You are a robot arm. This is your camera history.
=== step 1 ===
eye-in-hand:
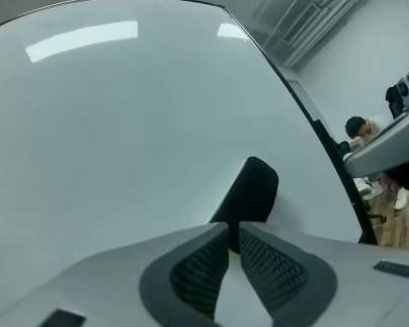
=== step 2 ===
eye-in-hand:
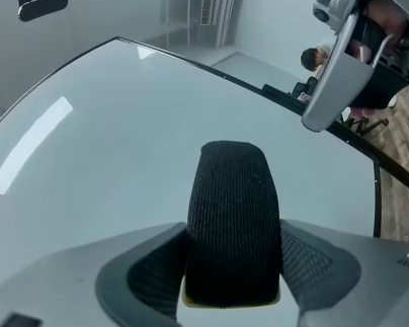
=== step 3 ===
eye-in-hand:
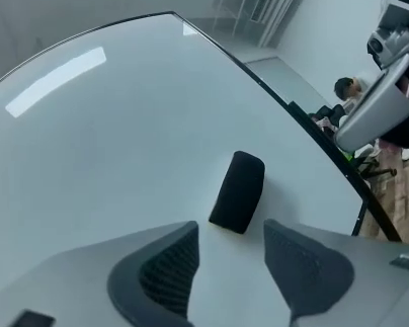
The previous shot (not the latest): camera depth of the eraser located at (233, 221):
9.9 cm
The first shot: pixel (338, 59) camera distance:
179.3 cm
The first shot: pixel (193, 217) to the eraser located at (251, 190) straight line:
7.0 cm
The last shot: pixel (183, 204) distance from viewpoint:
21.0 cm
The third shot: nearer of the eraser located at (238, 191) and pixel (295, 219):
The eraser located at (238, 191)
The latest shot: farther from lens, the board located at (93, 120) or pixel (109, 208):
The board located at (93, 120)
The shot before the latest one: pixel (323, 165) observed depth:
21.3 cm
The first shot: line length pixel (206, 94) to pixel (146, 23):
23.8 cm
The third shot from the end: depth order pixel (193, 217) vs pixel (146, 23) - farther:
Pixel (146, 23)
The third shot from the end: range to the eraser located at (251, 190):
16.2 cm
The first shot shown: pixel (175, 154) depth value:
18.7 cm
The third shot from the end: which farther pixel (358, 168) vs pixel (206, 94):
Pixel (206, 94)
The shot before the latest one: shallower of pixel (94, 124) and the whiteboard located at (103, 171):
The whiteboard located at (103, 171)
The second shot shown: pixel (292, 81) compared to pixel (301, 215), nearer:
Pixel (301, 215)
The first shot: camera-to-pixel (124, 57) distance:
21.2 cm
